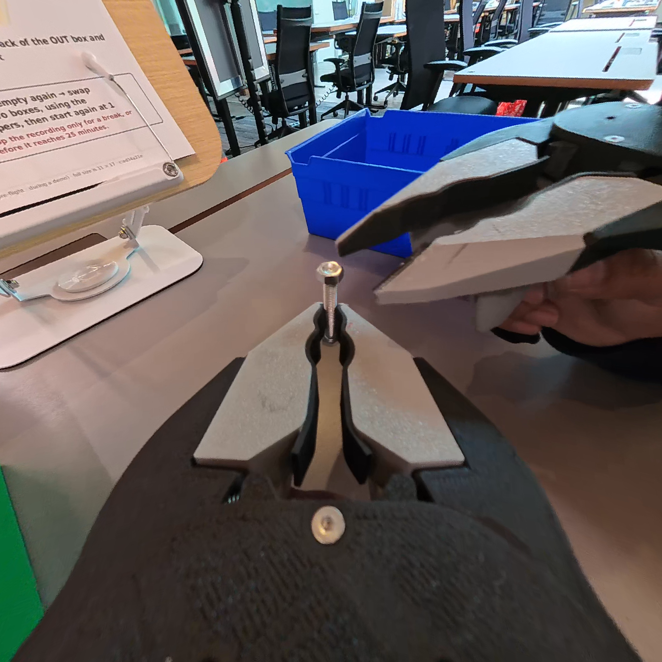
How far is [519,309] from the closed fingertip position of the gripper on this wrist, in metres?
0.113

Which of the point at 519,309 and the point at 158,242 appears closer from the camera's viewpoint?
the point at 519,309

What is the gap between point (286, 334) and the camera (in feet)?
0.349

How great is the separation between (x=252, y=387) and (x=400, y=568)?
0.056 meters

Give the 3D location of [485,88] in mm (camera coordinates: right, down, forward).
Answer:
(749, -1174, 1342)

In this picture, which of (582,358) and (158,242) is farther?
(158,242)

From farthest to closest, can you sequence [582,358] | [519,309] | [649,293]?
1. [582,358]
2. [519,309]
3. [649,293]

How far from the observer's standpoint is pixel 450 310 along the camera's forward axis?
0.913ft

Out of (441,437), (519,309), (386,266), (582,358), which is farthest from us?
(386,266)

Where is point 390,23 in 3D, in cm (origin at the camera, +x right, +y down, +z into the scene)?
(94.8, -493.1, 445.1)

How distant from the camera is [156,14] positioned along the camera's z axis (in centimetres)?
24.9

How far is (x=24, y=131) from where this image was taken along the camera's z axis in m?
0.200

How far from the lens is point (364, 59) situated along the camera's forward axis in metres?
3.141

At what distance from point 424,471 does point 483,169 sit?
0.403 feet

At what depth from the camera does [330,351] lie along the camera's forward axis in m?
0.253

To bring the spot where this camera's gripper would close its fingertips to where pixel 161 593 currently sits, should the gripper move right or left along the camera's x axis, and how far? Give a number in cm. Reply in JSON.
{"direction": "left", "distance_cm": 2.5}

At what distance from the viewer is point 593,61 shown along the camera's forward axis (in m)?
1.355

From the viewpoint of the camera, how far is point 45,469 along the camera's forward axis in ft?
0.648

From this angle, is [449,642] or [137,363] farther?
[137,363]

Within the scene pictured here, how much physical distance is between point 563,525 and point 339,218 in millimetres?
333

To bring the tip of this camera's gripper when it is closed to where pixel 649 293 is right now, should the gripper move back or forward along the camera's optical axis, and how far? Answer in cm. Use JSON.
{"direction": "back", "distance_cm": 3.1}

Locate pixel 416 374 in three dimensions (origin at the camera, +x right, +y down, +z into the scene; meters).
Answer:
(0.027, 0.014, 0.089)

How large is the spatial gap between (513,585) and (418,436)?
0.030 metres

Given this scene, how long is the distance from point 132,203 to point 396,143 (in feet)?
1.235

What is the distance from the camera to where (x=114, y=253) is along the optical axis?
36.8cm

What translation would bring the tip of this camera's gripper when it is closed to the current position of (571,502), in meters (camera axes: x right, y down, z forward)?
(0.146, 0.119, 0.015)

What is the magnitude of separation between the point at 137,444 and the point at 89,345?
135mm
